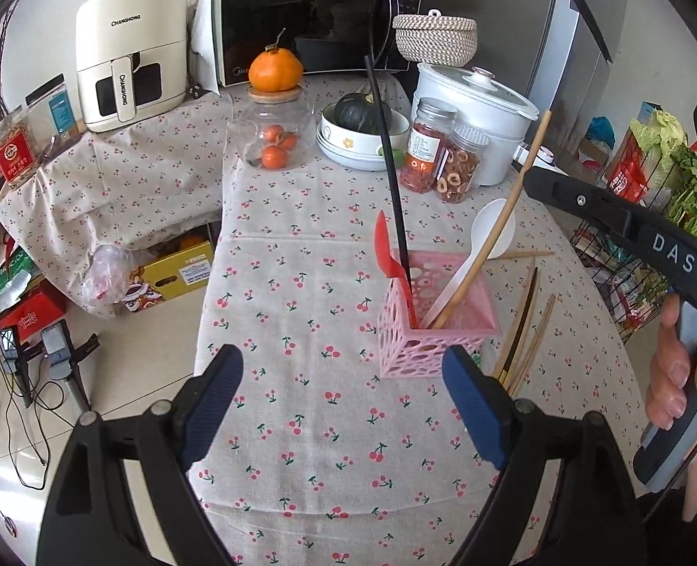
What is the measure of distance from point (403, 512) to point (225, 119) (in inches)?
25.55

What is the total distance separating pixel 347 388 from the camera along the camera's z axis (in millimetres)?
247

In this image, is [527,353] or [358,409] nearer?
[358,409]

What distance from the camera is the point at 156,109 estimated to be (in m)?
0.359

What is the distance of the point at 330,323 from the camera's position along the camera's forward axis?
0.284 meters

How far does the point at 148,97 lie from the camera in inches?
12.97

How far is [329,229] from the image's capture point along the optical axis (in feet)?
1.173

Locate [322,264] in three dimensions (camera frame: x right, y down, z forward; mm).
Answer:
(-30, -21, 323)

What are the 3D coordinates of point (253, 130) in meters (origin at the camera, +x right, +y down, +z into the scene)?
(-0.140, -0.225, 0.362)

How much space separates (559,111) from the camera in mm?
497

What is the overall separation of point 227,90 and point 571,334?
0.699 metres

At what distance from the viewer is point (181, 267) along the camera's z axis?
0.552 metres

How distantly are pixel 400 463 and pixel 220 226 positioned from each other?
23.28 inches

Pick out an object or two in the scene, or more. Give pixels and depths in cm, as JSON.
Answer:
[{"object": "pink holder", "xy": [439, 315], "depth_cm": 22.0}, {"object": "loose chopsticks", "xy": [515, 344], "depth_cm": 28.4}]

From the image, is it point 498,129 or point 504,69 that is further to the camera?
point 504,69

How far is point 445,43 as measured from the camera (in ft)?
1.128

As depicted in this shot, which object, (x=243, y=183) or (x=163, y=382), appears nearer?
(x=243, y=183)

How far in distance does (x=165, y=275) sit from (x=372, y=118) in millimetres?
530
